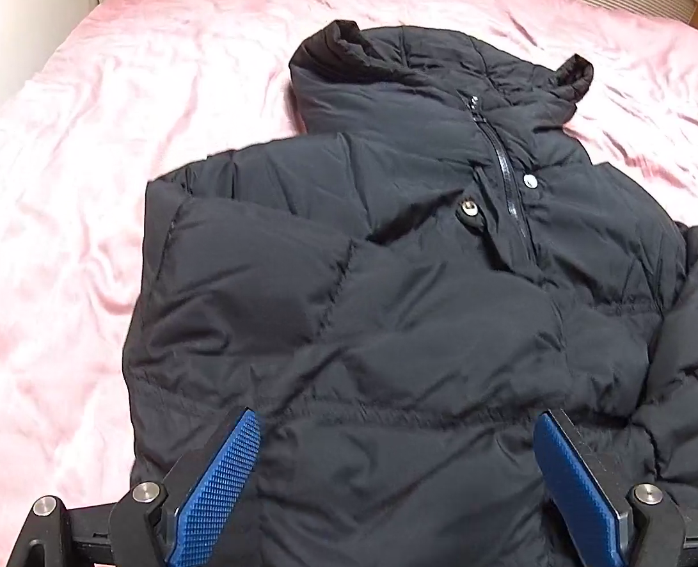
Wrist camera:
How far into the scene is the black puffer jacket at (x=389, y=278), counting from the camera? ~208 mm
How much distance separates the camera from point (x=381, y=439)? ~154 mm
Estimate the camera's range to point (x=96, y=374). ~227 mm
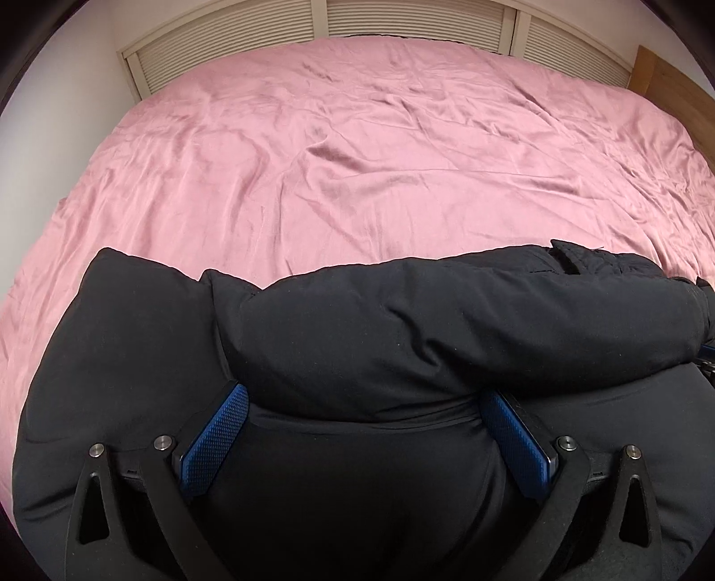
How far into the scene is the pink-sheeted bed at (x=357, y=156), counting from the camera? ~207 mm
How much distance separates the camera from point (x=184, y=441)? ~64 mm
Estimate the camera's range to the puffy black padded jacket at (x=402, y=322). ~102 mm
